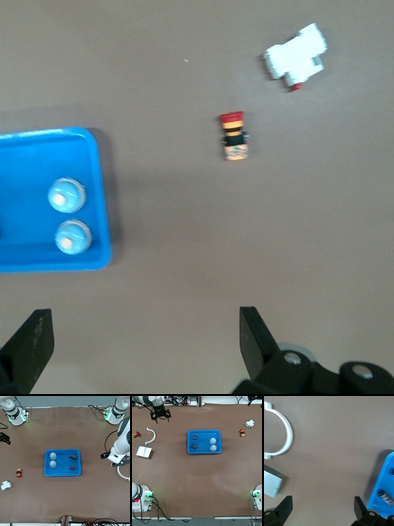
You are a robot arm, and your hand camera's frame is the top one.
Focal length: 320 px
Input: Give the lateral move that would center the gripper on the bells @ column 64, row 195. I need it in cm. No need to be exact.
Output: Left by 17 cm.
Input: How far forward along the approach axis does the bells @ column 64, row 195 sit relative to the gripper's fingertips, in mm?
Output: 401 mm.
